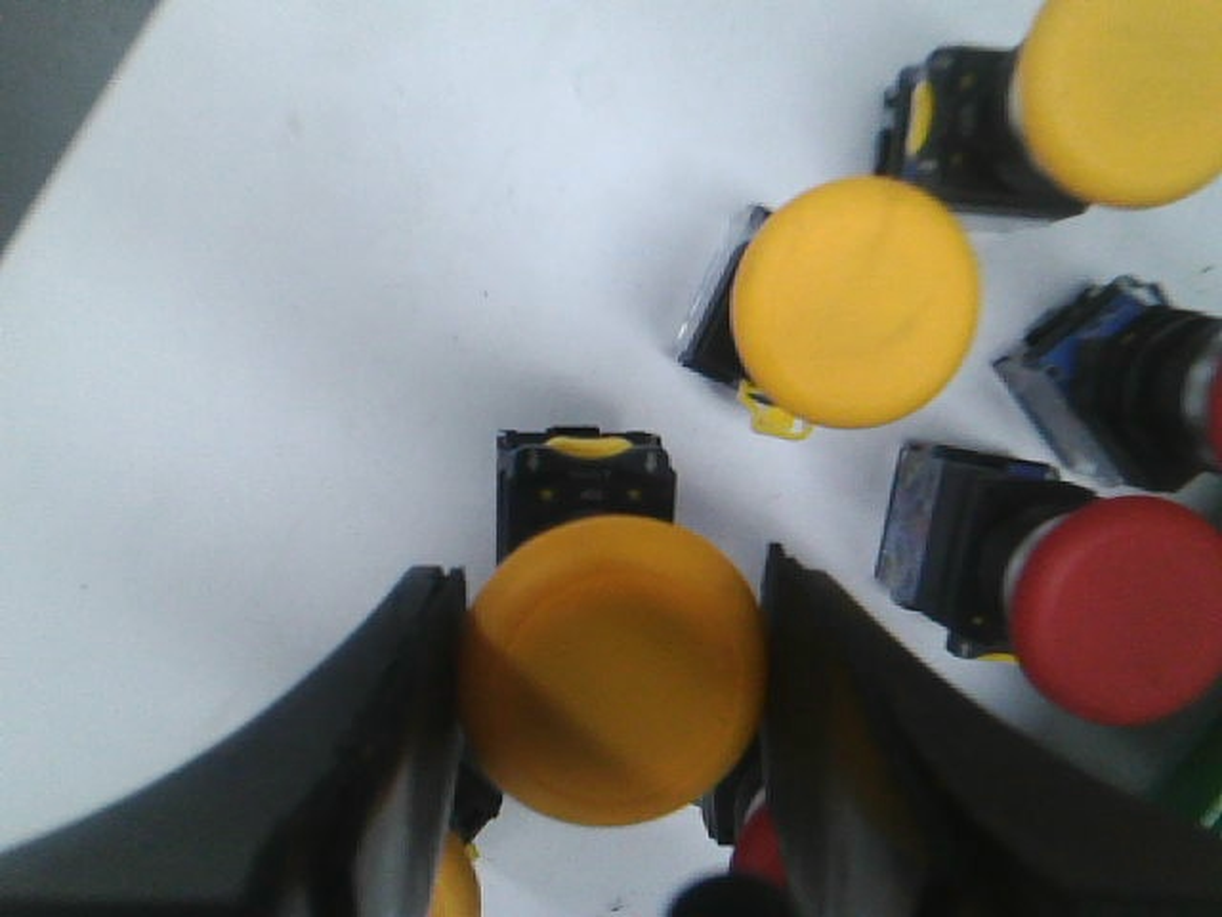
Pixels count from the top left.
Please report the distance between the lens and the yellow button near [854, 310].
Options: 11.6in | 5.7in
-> 5.7in
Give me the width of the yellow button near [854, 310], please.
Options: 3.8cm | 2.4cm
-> 3.8cm
